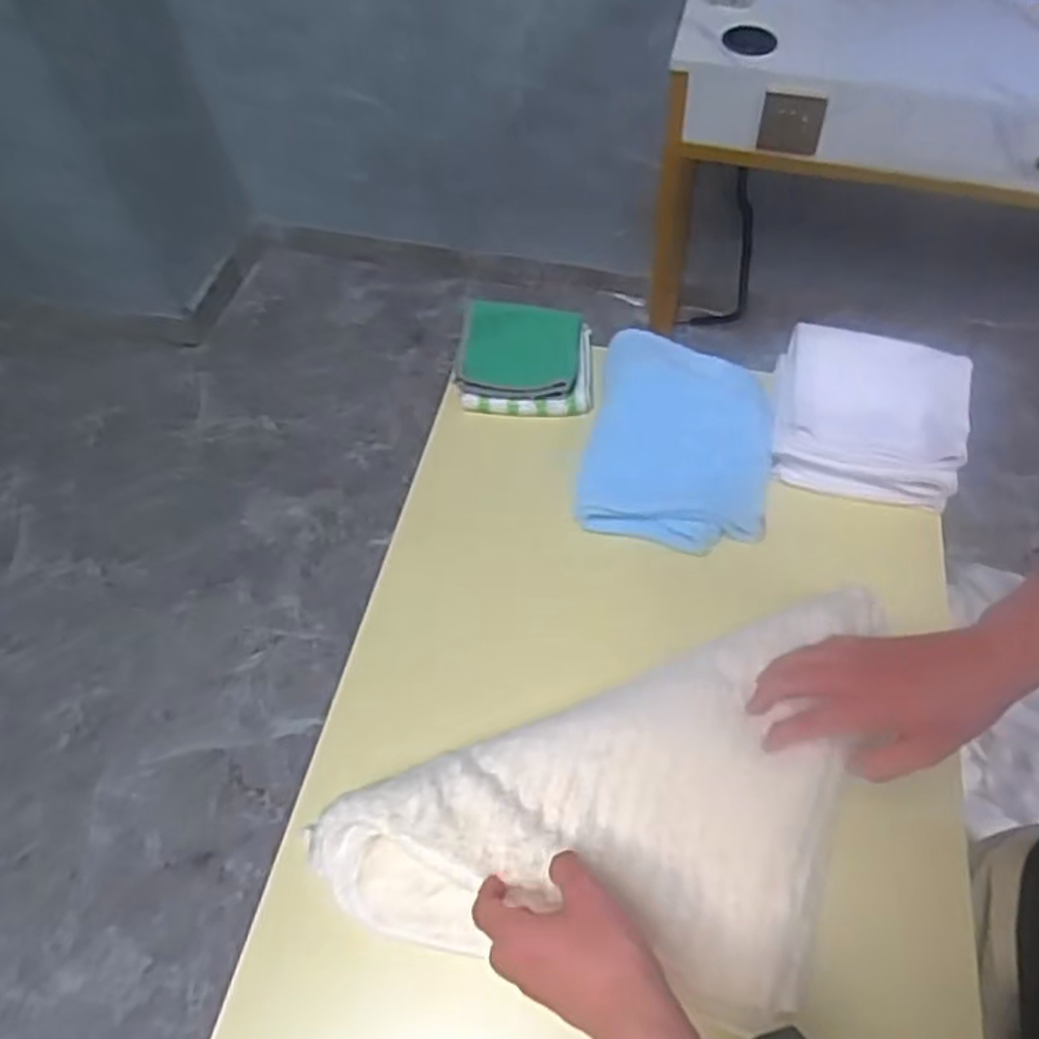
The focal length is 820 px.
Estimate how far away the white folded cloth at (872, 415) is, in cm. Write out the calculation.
Endpoints: (773, 415), (969, 415)
Physical size: about 18.8 cm
Size in the image = 969 - 773 = 196 px
Depth = focal length * physical size / size in the image = 820 * 18.8 / 196 = 78.7 cm
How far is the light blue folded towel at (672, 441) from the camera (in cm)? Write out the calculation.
Endpoints: (672, 342), (674, 550)
Physical size: about 19.9 cm
Size in the image = sqrt((674 - 672)^2 + (550 - 342)^2) = 208 px
Depth = focal length * physical size / size in the image = 820 * 19.9 / 208 = 78.5 cm
